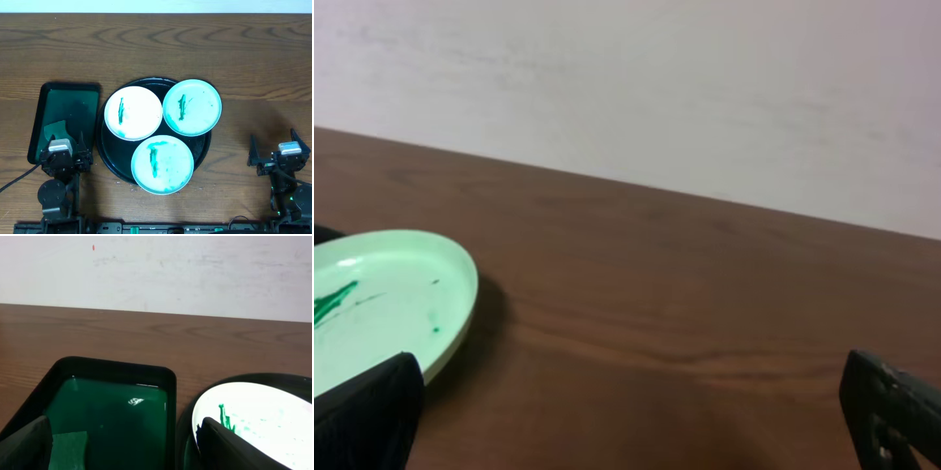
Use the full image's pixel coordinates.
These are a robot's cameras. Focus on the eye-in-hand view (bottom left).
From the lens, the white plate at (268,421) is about 28.1 centimetres away.
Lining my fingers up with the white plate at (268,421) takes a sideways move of 19.1 centimetres right.
